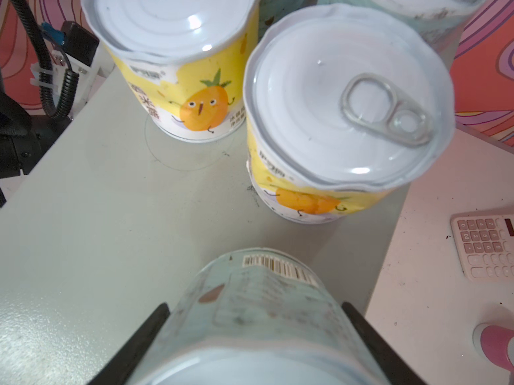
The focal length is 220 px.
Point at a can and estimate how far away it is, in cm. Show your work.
Pixel: (348, 88)
Endpoints: (247, 116), (453, 108)
Apparent span = √((453 - 247)² + (116 - 108)²) = 206 px
Actual span ≈ 7.3 cm
Distance from the camera = focal length · actual span / apparent span = 220 · 7.3 / 206 = 7.8 cm
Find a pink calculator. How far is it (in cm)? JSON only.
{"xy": [503, 244], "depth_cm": 44.3}
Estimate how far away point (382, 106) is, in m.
0.080
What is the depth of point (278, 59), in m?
0.086
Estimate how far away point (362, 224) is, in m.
0.129
